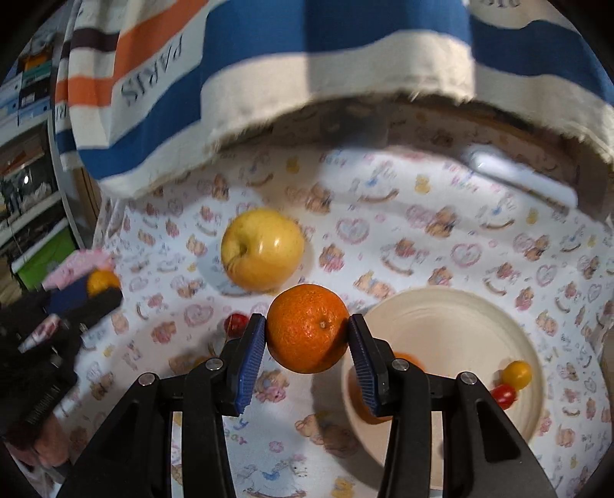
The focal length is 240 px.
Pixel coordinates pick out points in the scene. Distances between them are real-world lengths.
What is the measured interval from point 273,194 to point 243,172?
4.5 cm

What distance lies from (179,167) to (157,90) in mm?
114

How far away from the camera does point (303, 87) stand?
0.148 m

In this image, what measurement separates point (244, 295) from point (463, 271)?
0.834 ft

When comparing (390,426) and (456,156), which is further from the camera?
(456,156)

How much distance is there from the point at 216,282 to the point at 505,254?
34.8 cm

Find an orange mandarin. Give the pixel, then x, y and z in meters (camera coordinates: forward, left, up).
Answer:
(308,328), at (0.110, -0.001, -0.034)

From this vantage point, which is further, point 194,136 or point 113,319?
point 113,319

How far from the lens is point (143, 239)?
0.366m

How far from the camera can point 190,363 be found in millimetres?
184

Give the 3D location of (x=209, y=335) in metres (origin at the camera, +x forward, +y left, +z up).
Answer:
(0.213, 0.098, -0.078)

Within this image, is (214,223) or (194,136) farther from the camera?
(214,223)

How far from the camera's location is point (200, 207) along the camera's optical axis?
30.8 cm

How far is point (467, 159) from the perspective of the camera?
183mm

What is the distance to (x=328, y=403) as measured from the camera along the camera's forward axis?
157 mm

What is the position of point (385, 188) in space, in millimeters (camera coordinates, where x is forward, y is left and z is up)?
(212, -76, 67)

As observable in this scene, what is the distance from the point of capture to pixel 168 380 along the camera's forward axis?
6.8 centimetres

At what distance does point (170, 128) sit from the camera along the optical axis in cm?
20.2
